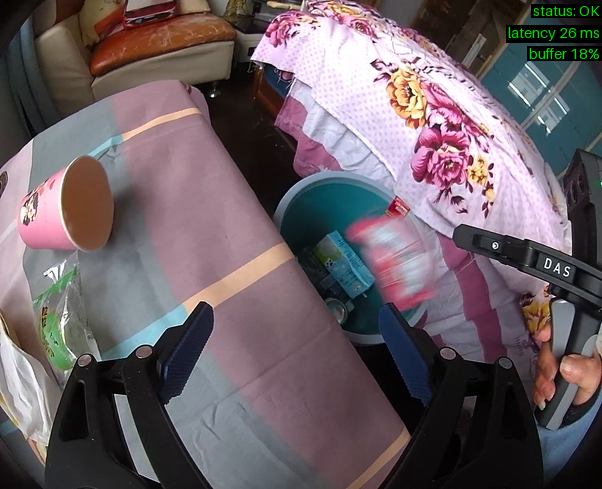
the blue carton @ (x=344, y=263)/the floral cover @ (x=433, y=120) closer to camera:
The floral cover
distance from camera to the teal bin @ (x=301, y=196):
298 mm
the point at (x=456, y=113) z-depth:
271 mm
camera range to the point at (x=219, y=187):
193 mm
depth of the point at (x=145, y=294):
142 mm
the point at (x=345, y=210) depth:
379 mm
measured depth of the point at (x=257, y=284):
169 mm
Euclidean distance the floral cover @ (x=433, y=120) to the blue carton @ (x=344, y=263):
294 mm
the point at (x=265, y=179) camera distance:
860 mm
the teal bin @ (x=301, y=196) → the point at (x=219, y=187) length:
130 mm
